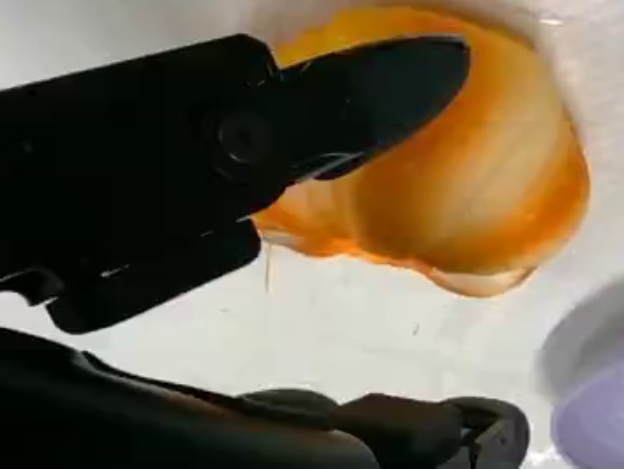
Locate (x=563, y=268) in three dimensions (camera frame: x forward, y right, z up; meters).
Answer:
(0.246, 0.092, -0.012)

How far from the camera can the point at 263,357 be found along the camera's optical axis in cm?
36.0

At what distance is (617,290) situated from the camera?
9.81 inches

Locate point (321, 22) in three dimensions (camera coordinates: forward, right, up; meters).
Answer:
(0.192, 0.003, 0.057)

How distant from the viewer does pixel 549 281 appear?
0.253 metres

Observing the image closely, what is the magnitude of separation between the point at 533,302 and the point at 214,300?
144 millimetres

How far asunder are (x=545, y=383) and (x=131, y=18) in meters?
0.234

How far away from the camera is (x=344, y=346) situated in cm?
33.0

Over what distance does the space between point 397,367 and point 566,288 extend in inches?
4.19

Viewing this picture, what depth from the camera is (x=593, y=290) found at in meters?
0.253

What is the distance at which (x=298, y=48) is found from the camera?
0.190m

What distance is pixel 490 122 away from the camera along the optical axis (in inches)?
6.64

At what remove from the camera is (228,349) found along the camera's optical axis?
1.185 feet

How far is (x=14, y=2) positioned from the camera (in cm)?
21.2

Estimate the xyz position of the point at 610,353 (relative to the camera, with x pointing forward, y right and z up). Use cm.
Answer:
(25.6, 11.7, -4.6)
